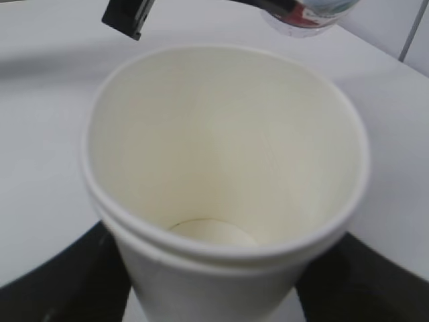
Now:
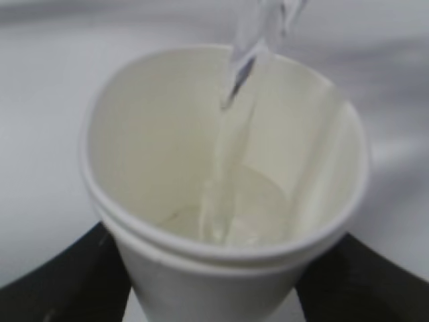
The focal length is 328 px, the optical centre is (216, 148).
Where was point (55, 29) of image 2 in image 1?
[6, 89]
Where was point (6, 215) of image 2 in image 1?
out of view
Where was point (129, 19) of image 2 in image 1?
[81, 77]
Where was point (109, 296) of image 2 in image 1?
on the gripper
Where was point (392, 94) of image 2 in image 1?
hidden
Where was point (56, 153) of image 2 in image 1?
[0, 219]
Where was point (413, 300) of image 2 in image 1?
on the gripper
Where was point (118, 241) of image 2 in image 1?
on the gripper
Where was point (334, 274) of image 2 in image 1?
on the gripper
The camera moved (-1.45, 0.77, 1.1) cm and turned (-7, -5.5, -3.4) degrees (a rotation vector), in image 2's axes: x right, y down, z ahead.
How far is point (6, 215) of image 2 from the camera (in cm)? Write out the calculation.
In image 1: out of view, so can't triangulate
Estimated depth ~ 20.0 cm
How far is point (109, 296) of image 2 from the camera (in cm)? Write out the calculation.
In image 1: it moves with the camera, so can't triangulate
Estimated depth ~ 8.7 cm
